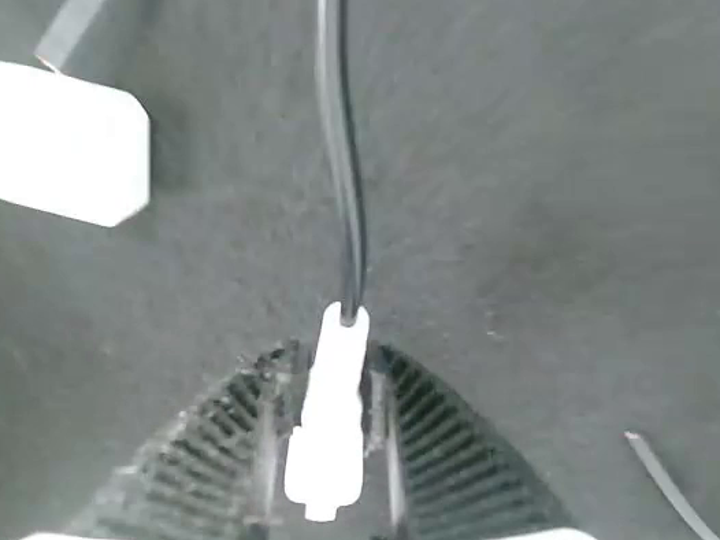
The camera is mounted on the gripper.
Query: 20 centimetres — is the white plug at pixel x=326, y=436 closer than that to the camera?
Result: yes
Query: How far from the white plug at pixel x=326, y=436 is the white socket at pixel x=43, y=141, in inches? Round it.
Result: 4
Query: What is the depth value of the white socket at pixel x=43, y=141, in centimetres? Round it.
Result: 17
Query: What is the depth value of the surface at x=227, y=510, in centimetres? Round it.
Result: 8
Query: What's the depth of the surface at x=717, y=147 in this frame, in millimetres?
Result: 172
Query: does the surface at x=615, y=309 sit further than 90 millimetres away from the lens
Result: yes
